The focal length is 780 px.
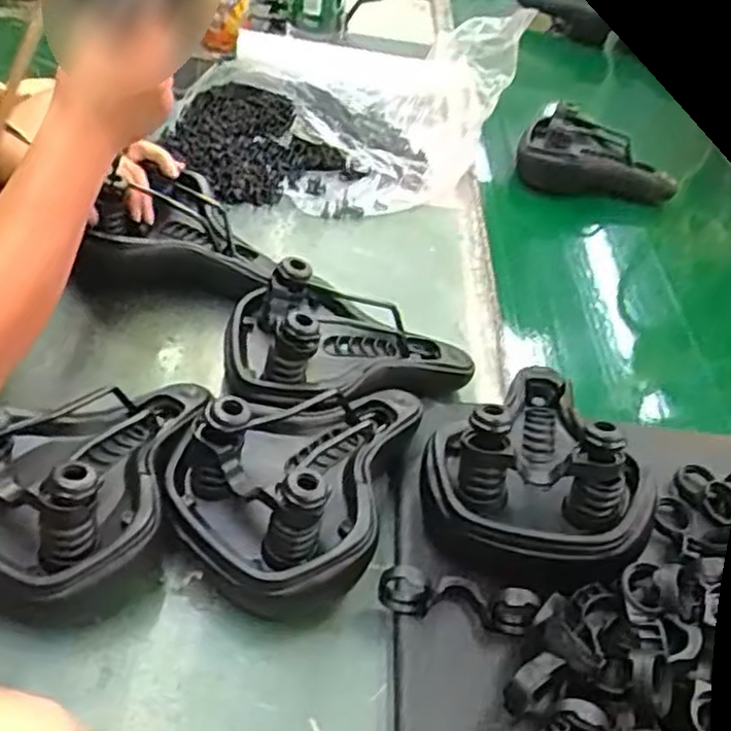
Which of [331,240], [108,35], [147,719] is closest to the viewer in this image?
[147,719]

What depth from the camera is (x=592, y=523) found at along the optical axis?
0.633m

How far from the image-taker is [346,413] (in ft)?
2.284

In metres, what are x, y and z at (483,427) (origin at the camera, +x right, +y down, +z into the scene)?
(0.092, 0.049, 0.613)

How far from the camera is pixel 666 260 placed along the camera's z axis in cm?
149.3

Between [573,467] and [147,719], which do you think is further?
[573,467]

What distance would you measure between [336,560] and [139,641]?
15.8 centimetres

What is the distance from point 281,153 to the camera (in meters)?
1.133

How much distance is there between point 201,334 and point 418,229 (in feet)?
1.235

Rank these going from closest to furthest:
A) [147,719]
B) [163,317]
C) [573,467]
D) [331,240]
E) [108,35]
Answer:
[147,719]
[573,467]
[108,35]
[163,317]
[331,240]

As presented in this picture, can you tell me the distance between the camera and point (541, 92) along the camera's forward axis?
1.856 m

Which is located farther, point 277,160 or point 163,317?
point 277,160

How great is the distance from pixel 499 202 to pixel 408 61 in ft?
0.905

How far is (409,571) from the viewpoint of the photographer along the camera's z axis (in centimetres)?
60.2

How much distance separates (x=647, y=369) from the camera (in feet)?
5.364

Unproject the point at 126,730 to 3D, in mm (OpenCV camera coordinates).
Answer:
(-163, 248, 533)

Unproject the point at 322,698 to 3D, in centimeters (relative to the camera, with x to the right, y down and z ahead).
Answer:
(-3.1, 24.3, 57.1)

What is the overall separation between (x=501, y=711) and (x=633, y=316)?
3.855 feet

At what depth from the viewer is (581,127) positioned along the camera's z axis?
120.5 cm

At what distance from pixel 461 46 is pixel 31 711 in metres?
1.146

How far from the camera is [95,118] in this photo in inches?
30.43

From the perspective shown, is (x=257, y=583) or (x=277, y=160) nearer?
(x=257, y=583)

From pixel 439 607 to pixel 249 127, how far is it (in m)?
0.816
